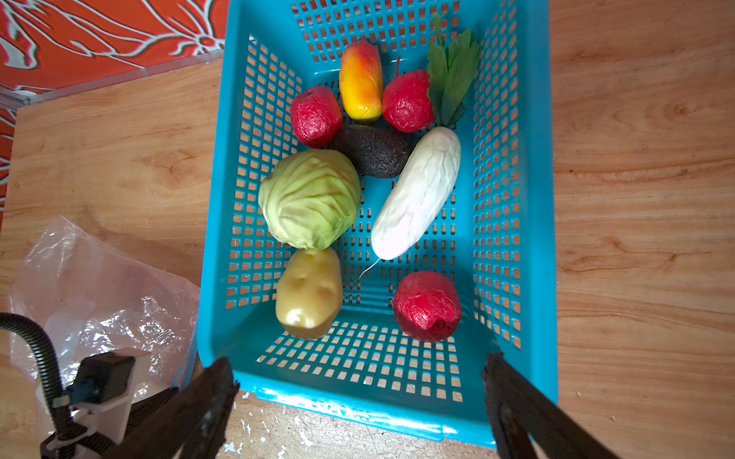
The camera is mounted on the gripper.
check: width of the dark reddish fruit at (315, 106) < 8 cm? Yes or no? Yes
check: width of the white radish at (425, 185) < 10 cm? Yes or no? Yes
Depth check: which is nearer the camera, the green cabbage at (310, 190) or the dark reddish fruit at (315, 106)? The green cabbage
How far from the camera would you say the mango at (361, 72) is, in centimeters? Roughly 26.7 cm
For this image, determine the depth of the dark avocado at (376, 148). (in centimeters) Roughly 25.3 cm
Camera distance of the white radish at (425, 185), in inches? Roughly 9.2 in
